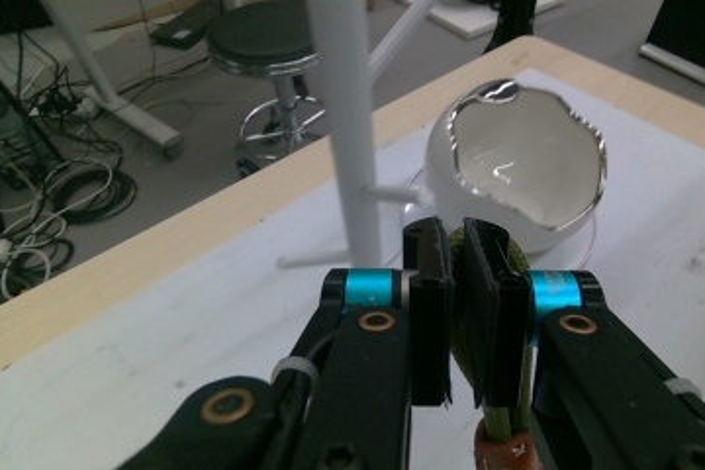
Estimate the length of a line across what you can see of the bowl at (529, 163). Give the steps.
Physical size ~ 13.3 cm
Edges: (429, 137), (603, 192)
Size in the image = sqrt((603 - 429)**2 + (192 - 137)**2) = 182 px
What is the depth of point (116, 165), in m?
1.39
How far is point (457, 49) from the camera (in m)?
1.93
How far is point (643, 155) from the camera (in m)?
0.44
